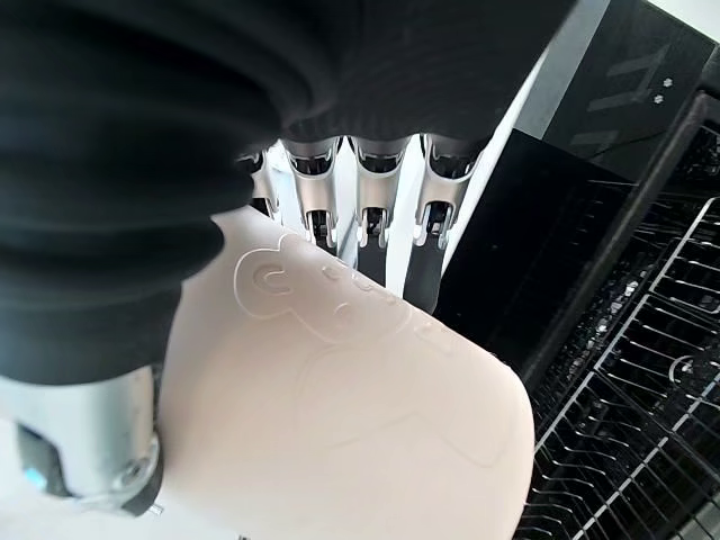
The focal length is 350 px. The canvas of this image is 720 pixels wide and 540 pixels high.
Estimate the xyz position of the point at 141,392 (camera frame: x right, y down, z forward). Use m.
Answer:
(-0.036, 0.019, 0.064)

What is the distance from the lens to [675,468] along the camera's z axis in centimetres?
34.4

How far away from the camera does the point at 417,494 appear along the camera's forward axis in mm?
84

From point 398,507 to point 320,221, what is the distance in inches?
4.43

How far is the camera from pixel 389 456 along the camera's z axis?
0.274 ft

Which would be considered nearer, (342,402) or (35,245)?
(35,245)

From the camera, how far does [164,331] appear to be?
65mm

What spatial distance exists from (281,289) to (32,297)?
1.99 inches

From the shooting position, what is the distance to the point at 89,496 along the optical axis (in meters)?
0.07

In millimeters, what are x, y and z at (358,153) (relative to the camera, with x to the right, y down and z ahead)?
(5, -49, 132)

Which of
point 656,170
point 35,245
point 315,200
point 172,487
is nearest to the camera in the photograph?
point 35,245

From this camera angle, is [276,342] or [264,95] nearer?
[264,95]

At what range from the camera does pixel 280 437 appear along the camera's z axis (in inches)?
3.17

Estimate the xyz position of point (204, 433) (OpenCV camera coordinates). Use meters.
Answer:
(-0.031, 0.032, 0.079)

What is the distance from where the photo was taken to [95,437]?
0.06 m

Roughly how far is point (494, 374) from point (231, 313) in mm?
73

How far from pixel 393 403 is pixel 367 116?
0.216ft

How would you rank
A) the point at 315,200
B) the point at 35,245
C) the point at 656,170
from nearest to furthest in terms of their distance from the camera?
1. the point at 35,245
2. the point at 315,200
3. the point at 656,170

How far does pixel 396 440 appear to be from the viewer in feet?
0.28

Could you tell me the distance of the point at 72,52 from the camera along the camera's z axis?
38 mm

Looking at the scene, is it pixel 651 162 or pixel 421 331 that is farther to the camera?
pixel 651 162

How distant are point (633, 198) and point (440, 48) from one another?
10.94 inches
